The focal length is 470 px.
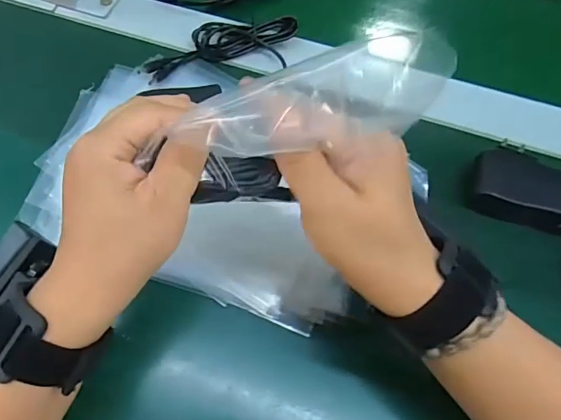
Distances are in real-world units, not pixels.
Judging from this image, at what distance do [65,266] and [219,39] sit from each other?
0.265 metres

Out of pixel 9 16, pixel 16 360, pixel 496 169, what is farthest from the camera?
pixel 9 16

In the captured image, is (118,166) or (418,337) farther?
(418,337)

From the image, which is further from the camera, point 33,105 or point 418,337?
point 33,105

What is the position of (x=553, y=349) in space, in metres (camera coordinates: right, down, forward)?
(0.133, 0.069, 0.266)

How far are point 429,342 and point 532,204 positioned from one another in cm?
17.7

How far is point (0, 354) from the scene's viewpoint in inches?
7.60

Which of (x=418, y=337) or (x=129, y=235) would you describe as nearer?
(x=129, y=235)

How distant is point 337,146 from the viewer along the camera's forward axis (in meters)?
0.221

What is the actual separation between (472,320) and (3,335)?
0.707ft

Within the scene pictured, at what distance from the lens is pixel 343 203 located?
0.715 feet

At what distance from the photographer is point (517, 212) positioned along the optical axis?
14.72 inches

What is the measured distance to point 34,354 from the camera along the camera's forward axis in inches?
7.67

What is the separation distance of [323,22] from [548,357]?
41.3 centimetres

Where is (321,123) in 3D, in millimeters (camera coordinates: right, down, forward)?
(18, -41, 227)

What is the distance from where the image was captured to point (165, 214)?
208 millimetres

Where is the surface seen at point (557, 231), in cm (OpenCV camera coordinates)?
(19.1, 1.4, 37.3)

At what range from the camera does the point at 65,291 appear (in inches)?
7.90

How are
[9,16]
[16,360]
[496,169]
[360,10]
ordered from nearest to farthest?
[16,360]
[496,169]
[9,16]
[360,10]

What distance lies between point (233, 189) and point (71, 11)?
309 mm

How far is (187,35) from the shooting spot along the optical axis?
0.418 meters

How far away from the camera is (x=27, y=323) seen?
194 millimetres

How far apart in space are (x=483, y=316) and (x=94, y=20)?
1.286 ft
